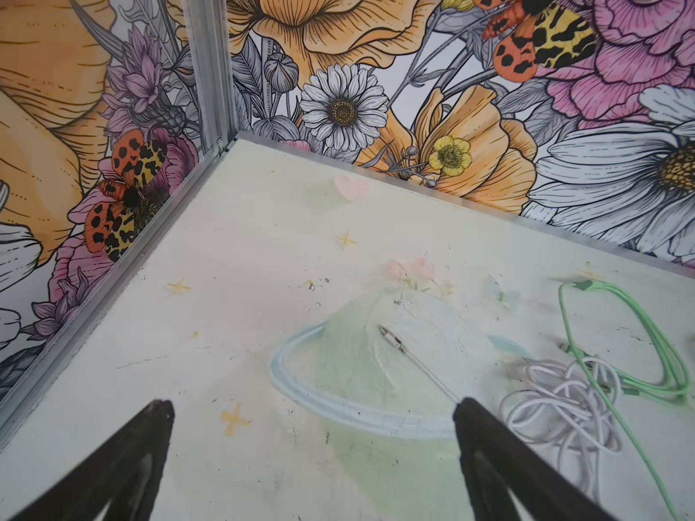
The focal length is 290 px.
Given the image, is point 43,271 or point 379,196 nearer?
point 43,271

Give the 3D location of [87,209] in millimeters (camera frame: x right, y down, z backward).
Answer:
(-265, -49, -269)

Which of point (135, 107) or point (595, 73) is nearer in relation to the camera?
point (135, 107)

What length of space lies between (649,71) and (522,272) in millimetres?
228

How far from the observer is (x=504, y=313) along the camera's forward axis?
14.18 inches

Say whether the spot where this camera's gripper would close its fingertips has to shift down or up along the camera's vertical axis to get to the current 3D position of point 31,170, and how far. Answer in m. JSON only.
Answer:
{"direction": "up", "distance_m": 0.116}

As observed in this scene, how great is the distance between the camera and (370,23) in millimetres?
344

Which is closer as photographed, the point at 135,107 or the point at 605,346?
the point at 135,107

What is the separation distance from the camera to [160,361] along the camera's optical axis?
247mm

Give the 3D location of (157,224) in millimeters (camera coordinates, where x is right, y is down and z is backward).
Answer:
(-257, -45, -367)

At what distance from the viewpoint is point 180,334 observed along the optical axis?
0.263 metres

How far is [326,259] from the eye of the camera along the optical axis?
0.347 metres

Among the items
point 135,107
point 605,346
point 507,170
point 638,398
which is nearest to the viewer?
point 135,107

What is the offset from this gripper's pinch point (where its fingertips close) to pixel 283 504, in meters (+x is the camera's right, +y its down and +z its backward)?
(-0.037, 0.121, -0.124)

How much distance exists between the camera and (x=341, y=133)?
0.452m

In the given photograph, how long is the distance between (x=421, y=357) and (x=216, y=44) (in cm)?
43.9

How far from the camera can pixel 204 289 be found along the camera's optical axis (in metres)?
0.291

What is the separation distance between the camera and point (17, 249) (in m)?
0.213

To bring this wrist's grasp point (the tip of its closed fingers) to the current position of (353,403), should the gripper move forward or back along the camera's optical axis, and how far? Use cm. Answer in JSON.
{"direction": "forward", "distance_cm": 17.3}

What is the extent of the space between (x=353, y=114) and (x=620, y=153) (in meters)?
0.337

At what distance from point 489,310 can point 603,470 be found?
150 mm

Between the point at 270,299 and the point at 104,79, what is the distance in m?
0.253

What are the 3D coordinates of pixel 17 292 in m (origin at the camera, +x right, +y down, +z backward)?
(-0.286, 0.026, -0.223)

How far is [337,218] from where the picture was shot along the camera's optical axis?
1.269ft

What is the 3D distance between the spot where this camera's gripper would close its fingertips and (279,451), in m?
0.175

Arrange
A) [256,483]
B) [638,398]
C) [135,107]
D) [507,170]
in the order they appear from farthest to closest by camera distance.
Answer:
[507,170] → [638,398] → [135,107] → [256,483]

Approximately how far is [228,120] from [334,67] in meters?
0.189
